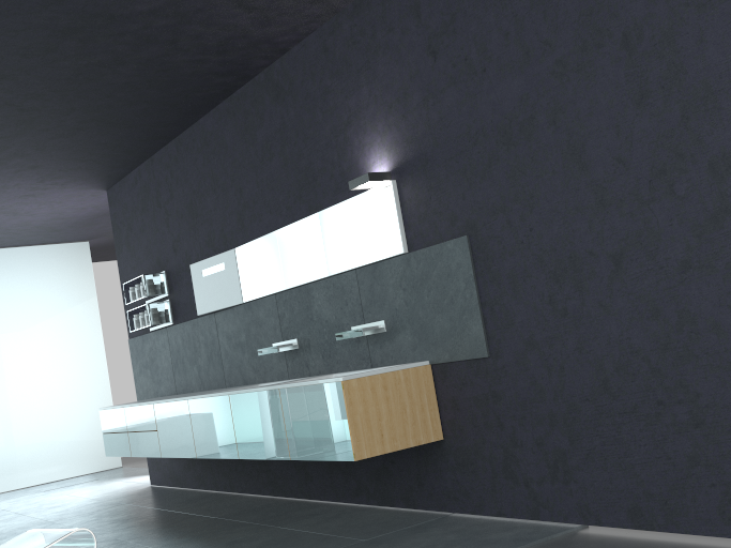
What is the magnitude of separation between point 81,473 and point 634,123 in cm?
1262

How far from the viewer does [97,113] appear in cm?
886

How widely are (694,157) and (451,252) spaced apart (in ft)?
6.66

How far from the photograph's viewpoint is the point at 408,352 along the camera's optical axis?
6856 millimetres

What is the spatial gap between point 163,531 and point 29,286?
834cm

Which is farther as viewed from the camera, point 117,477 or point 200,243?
point 117,477

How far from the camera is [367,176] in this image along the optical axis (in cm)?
675

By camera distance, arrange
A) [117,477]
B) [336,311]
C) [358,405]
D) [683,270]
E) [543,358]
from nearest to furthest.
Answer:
[683,270]
[543,358]
[358,405]
[336,311]
[117,477]

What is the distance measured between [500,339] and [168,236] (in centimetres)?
560

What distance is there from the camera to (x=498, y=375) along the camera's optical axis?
606 cm

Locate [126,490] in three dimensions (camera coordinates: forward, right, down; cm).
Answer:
(1191, -297, 270)

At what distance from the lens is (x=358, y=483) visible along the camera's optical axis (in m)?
7.69

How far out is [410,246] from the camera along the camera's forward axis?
6736 mm

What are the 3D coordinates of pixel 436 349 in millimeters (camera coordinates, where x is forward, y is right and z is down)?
(6566, 491, 523)

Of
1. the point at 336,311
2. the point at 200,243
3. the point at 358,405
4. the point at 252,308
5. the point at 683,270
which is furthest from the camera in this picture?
the point at 200,243

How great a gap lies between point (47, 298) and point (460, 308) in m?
10.9

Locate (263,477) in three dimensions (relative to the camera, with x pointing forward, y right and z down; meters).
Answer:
(9.18, -0.98, 1.97)

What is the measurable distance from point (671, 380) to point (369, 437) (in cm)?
218

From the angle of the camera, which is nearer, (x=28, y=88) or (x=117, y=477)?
(x=28, y=88)

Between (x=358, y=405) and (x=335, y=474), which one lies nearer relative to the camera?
(x=358, y=405)

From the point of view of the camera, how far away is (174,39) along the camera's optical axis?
7.24 metres

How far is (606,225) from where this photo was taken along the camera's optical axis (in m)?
5.15

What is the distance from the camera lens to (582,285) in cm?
535
